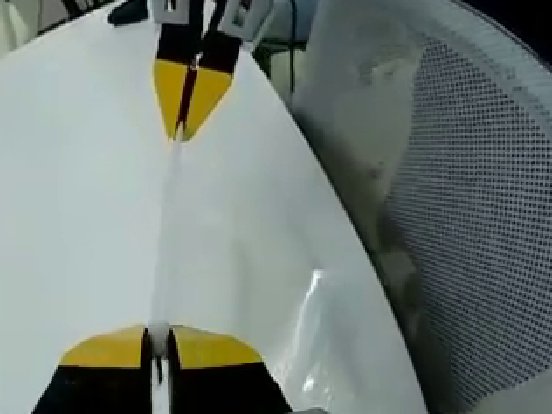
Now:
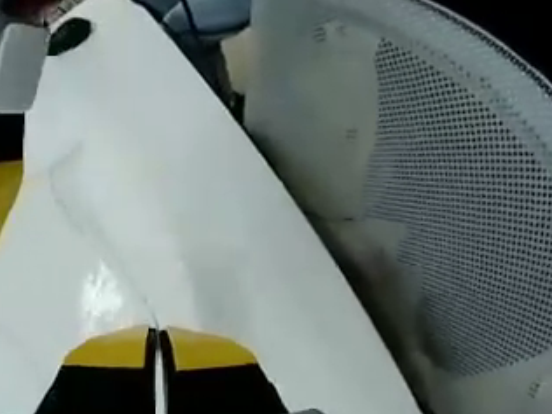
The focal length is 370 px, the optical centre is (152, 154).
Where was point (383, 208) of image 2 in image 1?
[412, 201]
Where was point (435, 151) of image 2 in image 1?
[468, 145]
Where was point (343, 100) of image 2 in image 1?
[390, 93]
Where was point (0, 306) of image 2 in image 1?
[10, 239]
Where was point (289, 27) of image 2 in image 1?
[352, 22]
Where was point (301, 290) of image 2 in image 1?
[323, 266]
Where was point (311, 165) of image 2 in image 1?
[350, 155]
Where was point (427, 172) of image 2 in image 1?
[457, 165]
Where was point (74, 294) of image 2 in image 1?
[92, 237]
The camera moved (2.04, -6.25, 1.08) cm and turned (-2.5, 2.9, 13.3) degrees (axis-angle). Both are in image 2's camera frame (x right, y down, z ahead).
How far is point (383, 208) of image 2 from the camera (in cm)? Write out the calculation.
Match in image 1: (412, 201)
Lens distortion: too large to triangulate
Estimated depth ≈ 24.3 cm
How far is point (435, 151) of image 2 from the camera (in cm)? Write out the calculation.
Match in image 1: (468, 145)
Lens distortion: too large to triangulate
Estimated depth ≈ 18.9 cm
